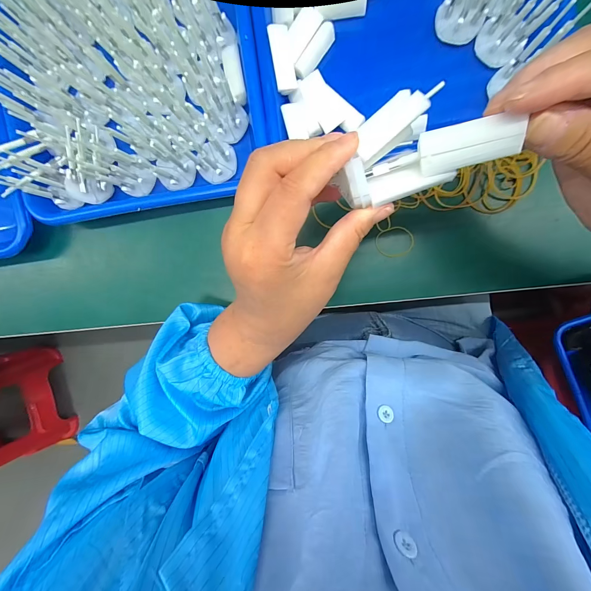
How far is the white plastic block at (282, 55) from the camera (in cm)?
24.9
